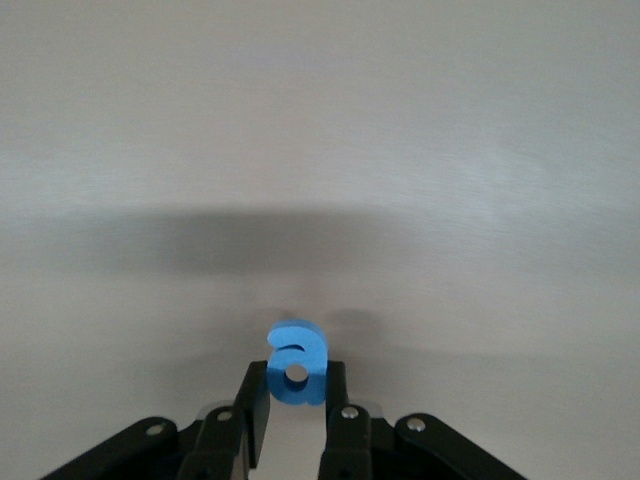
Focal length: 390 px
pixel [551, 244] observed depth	6.7 inches
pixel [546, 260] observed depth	6.7 inches
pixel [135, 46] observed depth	7.0 inches
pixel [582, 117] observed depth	6.5 inches
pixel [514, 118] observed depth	6.6 inches
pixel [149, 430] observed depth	4.2 inches
